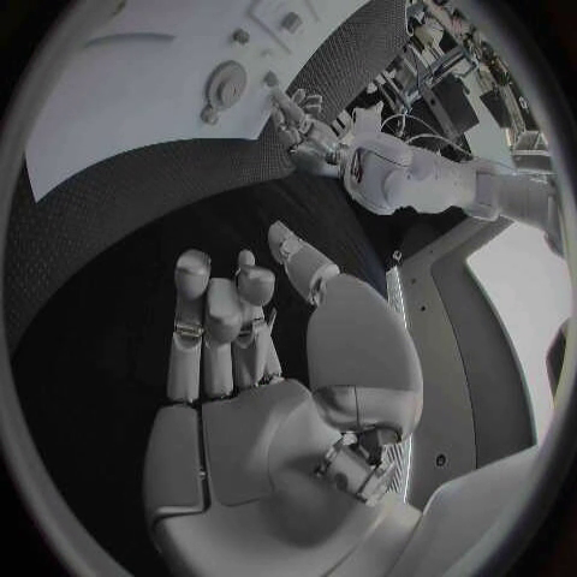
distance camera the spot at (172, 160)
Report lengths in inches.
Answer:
around 7.0 inches
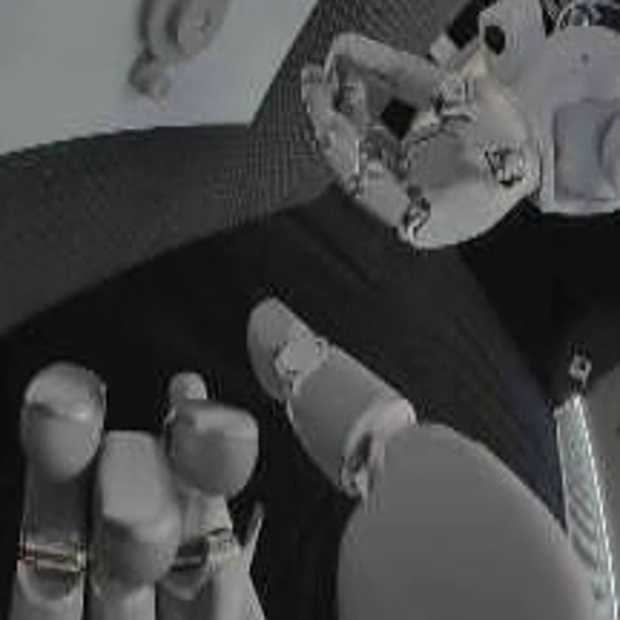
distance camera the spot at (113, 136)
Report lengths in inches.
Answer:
around 9.4 inches
